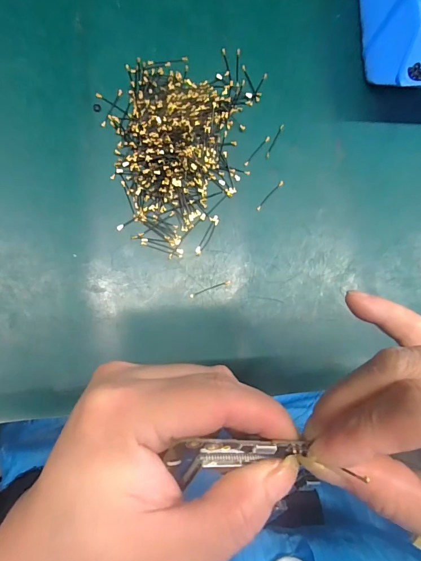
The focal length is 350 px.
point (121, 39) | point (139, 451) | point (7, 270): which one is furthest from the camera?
point (121, 39)

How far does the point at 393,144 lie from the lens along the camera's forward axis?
263mm

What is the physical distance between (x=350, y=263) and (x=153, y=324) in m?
0.139

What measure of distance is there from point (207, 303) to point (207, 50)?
0.173m

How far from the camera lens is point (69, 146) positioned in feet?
0.733

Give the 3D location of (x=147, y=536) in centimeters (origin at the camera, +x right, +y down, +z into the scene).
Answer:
(-1.9, 7.6, 10.4)

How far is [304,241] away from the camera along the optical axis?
24.1cm

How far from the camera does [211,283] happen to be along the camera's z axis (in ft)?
0.748

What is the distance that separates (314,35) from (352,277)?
0.180 meters

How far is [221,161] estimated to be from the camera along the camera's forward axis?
234 mm

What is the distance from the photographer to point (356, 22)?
0.855 feet

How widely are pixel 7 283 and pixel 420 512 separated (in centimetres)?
22.5

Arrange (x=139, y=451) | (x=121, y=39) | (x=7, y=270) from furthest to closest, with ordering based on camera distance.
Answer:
(x=121, y=39)
(x=7, y=270)
(x=139, y=451)

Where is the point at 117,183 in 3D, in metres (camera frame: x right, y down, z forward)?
(-0.059, -0.062, 0.224)

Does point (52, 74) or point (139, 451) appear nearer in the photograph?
point (139, 451)

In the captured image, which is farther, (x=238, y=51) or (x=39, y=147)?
(x=238, y=51)

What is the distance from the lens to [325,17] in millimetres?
261

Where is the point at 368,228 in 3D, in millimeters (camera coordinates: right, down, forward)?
(111, -36, 247)

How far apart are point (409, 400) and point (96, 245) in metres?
0.184

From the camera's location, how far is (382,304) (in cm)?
14.0

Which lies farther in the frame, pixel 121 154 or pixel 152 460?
pixel 121 154

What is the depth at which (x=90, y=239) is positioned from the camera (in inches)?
8.67

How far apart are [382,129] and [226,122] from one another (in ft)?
0.395
